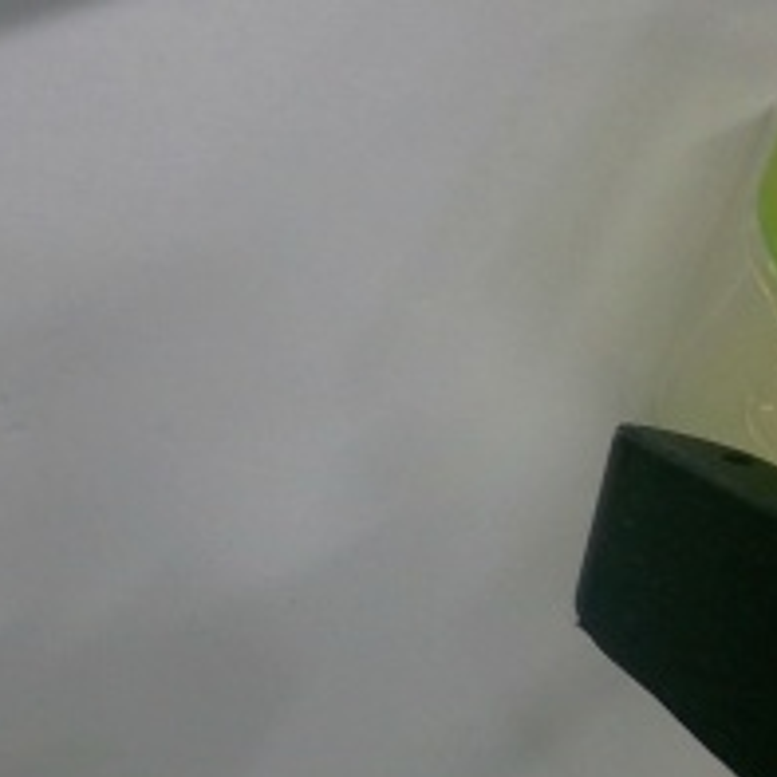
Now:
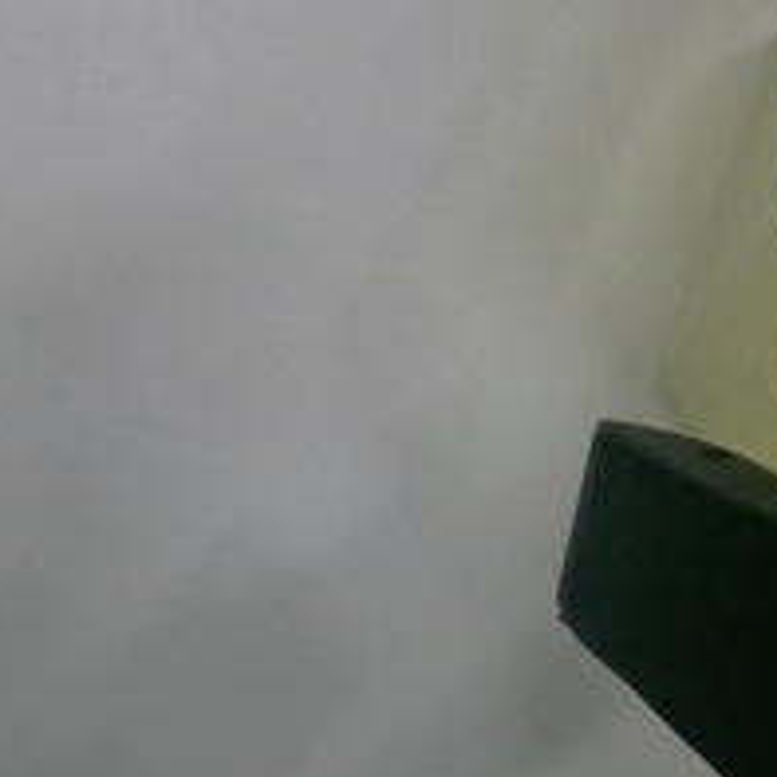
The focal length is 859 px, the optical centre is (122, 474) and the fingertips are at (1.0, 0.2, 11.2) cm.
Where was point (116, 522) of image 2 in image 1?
[133, 524]
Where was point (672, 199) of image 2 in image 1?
[660, 252]
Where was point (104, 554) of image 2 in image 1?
[120, 553]
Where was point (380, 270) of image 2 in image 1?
[392, 305]
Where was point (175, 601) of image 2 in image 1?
[186, 599]
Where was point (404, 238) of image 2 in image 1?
[414, 278]
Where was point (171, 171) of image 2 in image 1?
[203, 205]
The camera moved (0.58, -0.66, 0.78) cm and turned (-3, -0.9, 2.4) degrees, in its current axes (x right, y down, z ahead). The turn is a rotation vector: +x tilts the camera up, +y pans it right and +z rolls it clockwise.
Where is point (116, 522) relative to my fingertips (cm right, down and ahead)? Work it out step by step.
In image 1: (133, 524)
Lens distortion: small
Corrected for the turn = (133, 524) rotated by (3, 0.9, -2.4) degrees = (148, 478)
Shift in y = 478 - 522 = -44 px
Pixels from centre = 478 - 474 = 4 px
Depth = (focal length * move down - pixels from centre * move ahead) / shift = (859 * (-0.66) - 4 * 0.78) / (-44) = (-566.94 - 3.12) / (-44) = -570.06 / (-44) = 13.0 cm
Right of the camera = (x - centre x) * depth / focal length = (116 - 122) * 13.0 / 859 = -0.1 cm
Down from the camera = (y - centre y) * depth / focal length = (522 - 474) * 13.0 / 859 = 0.7 cm
From the fingertips = (right, down, depth) - fingertips = (-0.1, 0.7, 13.0) - (1.0, 0.2, 11.2) = (-1.1, 0.5, 1.8) cm
If I closed now, would that point be between the fingertips? no
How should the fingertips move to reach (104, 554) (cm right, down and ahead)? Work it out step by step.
In image 1: (120, 553)
Lens distortion: small
Corrected for the turn = (120, 553) rotated by (3, 0.9, -2.4) degrees = (136, 508)
Shift in y = 508 - 554 = -46 px
Pixels from centre = 508 - 474 = 34 px
Depth = (focal length * move down - pixels from centre * move ahead) / shift = (859 * (-0.66) - 34 * 0.78) / (-46) = (-566.94 - 26.52) / (-46) = -593.46 / (-46) = 12.9 cm
Right of the camera = (x - centre x) * depth / focal length = (104 - 122) * 12.9 / 859 = -0.3 cm
Down from the camera = (y - centre y) * depth / focal length = (554 - 474) * 12.9 / 859 = 1.2 cm
From the fingertips = (right, down, depth) - fingertips = (-0.3, 1.2, 12.9) - (1.0, 0.2, 11.2) = (-1.3, 1.0, 1.7) cm
If I closed now, would that point be between the fingertips? maybe
